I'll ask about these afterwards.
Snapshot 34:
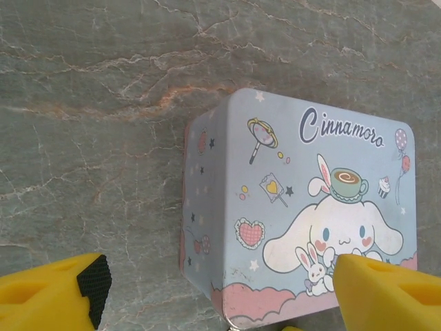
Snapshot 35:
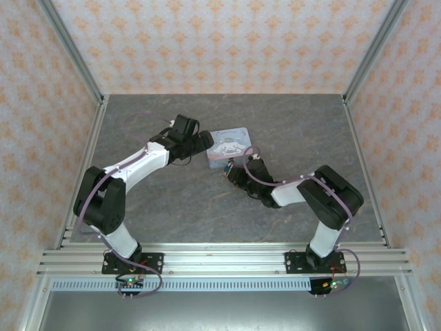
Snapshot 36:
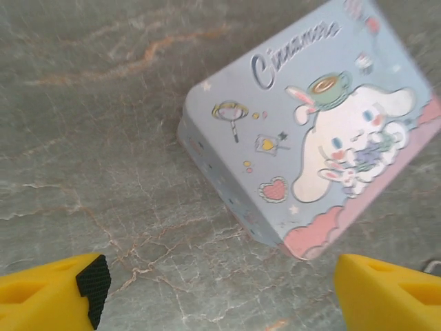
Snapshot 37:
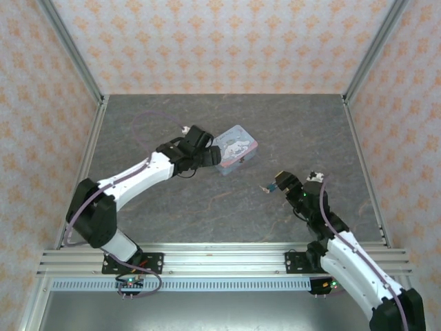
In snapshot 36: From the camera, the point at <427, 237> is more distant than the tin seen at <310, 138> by 11 centimetres.
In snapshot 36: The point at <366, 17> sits 20 centimetres from the camera.
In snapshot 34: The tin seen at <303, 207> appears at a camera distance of 16 centimetres.
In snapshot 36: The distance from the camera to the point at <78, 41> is 22 centimetres.
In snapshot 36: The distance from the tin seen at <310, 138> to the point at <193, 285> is 15 centimetres.
